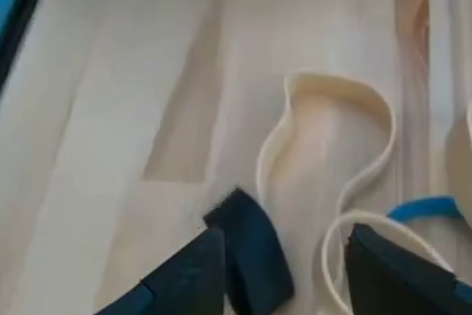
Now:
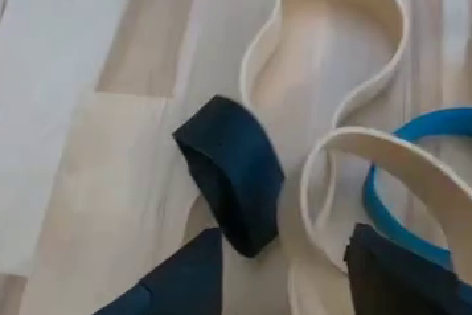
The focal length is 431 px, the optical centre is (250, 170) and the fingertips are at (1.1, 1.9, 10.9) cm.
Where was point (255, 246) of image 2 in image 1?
out of view
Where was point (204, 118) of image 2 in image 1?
[227, 205]
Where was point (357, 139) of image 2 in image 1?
[359, 219]
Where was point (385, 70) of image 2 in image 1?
[379, 160]
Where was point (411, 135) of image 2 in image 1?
[402, 217]
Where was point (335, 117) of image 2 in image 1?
[335, 204]
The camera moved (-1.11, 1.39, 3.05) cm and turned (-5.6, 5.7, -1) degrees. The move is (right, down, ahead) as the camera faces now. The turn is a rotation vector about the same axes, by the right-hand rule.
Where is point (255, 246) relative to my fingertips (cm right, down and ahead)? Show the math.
Same point in image 1: out of view, so can't triangulate
Depth ≈ 12.4 cm
Right of the camera = (x - centre x) * depth / focal length = (255 - 250) * 12.4 / 431 = 0.1 cm
Down from the camera = (y - centre y) * depth / focal length = (246 - 170) * 12.4 / 431 = 2.2 cm
From the fingertips = (right, down, depth) - fingertips = (0.1, 2.2, 12.4) - (1.1, 1.9, 10.9) = (-1.0, 0.3, 1.5) cm
Between the fingers? maybe
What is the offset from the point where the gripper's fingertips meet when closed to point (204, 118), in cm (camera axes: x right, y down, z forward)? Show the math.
Same point in image 1: (227, 205)
Lens distortion: small
With the camera's turn undone = (227, 205) rotated by (5.6, -5.7, 1) degrees = (183, 162)
Shift in y = 162 - 118 = 44 px
Pixels from centre = 162 - 170 = -8 px
Depth = (focal length * move down - pixels from centre * move ahead) / shift = (431 * 1.39 - (-8) * 3.05) / 44 = (599.09 - (-24.4)) / 44 = 623.49 / 44 = 14.2 cm
Right of the camera = (x - centre x) * depth / focal length = (204 - 250) * 14.2 / 431 = -1.5 cm
Down from the camera = (y - centre y) * depth / focal length = (118 - 170) * 14.2 / 431 = -1.7 cm
From the fingertips = (right, down, depth) - fingertips = (-1.5, -1.7, 14.2) - (1.1, 1.9, 10.9) = (-2.6, -3.6, 3.3) cm
Between the fingers? no
